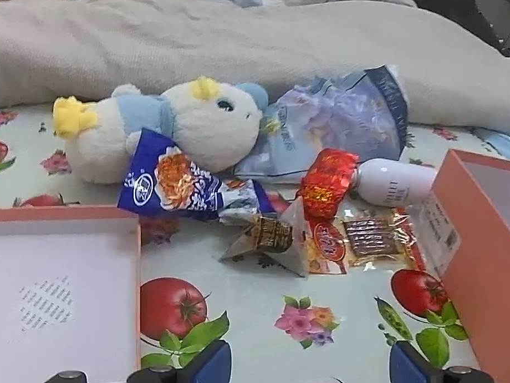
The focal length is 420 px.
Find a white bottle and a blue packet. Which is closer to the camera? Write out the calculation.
White bottle: at (394, 181), depth ≈ 50.2 cm
Blue packet: at (171, 184), depth ≈ 38.7 cm
Compare the depths: 38.7 < 50.2
Answer: blue packet
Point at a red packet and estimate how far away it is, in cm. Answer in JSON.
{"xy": [326, 177], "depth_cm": 50.0}
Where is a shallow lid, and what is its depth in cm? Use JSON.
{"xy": [1, 292], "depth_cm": 30.1}
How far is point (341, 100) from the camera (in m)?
0.527
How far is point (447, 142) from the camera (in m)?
0.728
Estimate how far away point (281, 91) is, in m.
0.602
